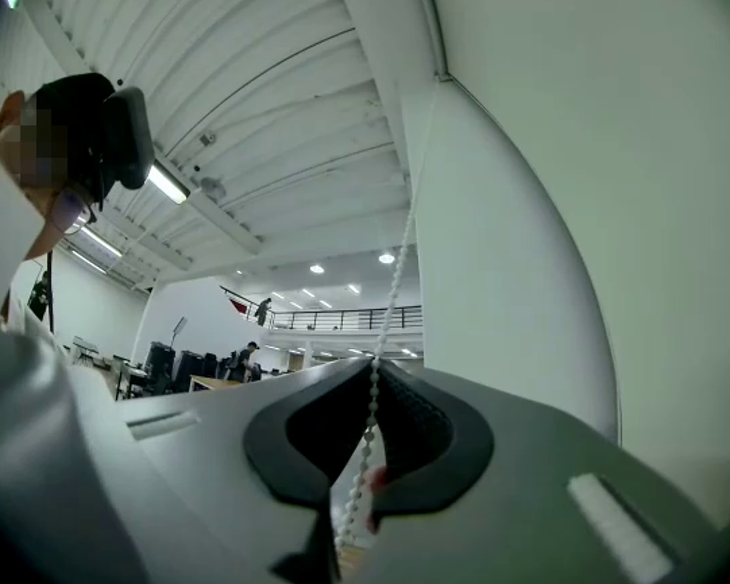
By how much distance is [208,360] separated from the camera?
403.1 centimetres

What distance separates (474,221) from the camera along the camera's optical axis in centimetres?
24.8

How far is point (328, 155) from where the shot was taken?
1185mm

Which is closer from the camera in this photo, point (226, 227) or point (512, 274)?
point (512, 274)

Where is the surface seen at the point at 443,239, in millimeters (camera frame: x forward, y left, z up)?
(259, -108, 71)

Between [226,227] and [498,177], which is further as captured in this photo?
[226,227]

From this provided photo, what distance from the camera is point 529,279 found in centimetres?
19.4

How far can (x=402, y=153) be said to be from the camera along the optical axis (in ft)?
3.252

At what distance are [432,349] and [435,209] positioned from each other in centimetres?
20.5

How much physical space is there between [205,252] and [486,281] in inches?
135.36

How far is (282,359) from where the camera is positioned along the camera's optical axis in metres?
5.638

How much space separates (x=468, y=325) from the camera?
21.0 cm

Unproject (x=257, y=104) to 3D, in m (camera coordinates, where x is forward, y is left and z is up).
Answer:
(0.829, 0.672, 1.076)

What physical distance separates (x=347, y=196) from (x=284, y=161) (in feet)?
1.825

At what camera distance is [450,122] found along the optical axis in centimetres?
35.7

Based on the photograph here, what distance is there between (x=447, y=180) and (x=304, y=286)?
4.840m

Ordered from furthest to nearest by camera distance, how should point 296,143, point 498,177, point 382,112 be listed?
point 296,143 > point 382,112 > point 498,177

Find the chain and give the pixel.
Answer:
(393, 289)
